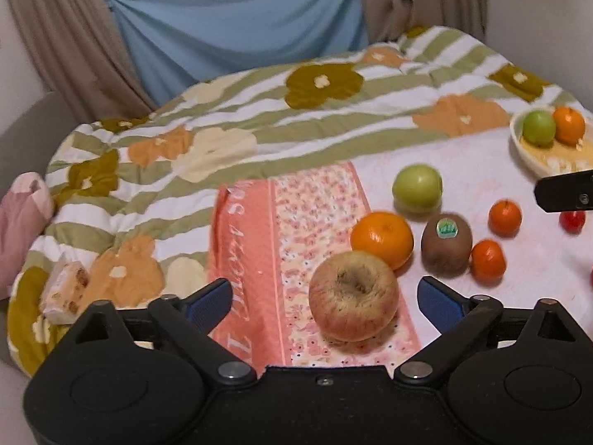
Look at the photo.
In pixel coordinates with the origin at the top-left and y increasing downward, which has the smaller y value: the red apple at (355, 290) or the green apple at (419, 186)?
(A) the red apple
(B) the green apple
B
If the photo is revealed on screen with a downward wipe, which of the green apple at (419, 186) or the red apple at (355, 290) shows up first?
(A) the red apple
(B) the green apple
B
